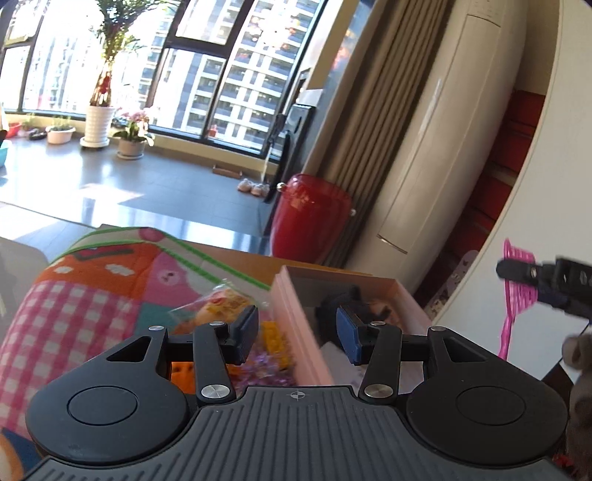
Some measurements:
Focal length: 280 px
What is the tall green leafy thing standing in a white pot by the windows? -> It's a tall potted plant.
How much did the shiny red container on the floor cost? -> I can't tell its price from the photo.
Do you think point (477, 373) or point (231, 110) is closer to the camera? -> point (477, 373)
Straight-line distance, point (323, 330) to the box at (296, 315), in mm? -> 57 mm
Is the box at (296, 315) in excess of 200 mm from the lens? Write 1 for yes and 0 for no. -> 1
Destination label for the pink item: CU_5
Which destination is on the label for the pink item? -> CU_5
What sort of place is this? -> An indoor room with large windows
